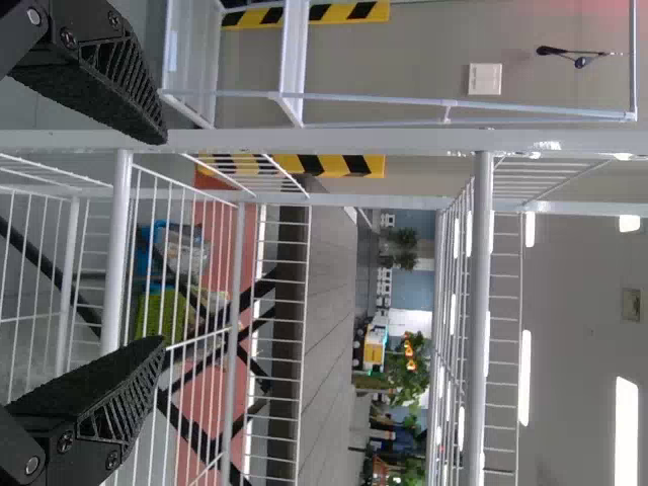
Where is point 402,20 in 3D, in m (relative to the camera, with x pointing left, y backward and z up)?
(-0.320, -1.596, 0.883)

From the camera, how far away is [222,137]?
0.296 meters

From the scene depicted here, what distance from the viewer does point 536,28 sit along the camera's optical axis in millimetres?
1482

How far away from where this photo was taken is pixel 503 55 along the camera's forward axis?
1.496 m

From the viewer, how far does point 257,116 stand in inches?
66.27

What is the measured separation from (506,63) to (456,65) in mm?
184

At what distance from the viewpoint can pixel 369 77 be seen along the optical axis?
160.2 centimetres

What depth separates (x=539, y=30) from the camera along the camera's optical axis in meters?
1.479

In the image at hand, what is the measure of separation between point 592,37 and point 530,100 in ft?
1.024

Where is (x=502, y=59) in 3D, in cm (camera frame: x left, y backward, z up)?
(-68.1, -149.6, 68.3)

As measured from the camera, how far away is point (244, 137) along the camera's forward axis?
0.293 m

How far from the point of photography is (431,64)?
5.089ft

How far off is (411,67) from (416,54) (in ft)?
0.187

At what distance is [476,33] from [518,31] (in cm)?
15.3

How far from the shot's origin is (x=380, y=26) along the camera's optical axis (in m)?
1.614

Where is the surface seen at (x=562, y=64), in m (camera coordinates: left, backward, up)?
(-0.880, -1.449, 0.644)

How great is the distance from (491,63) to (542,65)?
17.9 centimetres
